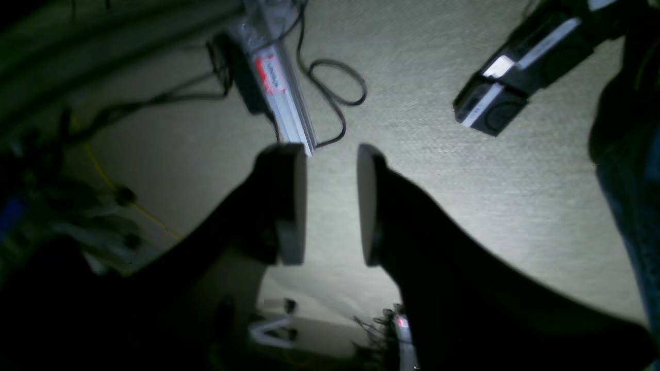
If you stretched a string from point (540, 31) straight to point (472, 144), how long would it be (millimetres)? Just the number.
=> 259
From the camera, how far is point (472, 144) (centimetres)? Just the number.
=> 67.5
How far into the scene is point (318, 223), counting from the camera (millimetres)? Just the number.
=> 963
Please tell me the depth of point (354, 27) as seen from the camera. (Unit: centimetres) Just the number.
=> 57.7
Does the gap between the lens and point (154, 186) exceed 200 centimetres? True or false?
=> False
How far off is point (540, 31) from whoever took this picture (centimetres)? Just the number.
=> 47.5
